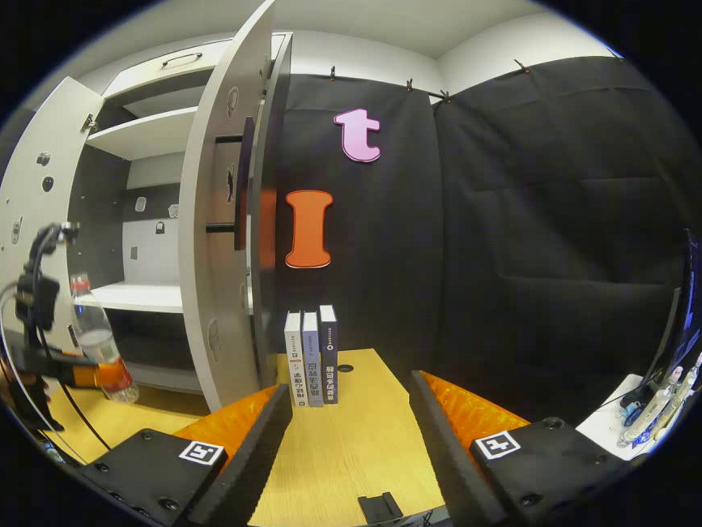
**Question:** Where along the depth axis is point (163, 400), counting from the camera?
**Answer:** 45.0 cm

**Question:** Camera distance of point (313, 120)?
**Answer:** 84.5 cm

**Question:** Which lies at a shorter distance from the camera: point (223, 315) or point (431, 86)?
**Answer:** point (223, 315)

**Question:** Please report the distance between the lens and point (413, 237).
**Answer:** 93.4 cm

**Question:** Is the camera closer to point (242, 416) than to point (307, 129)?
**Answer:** yes

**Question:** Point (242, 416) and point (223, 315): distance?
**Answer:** 16.8 cm

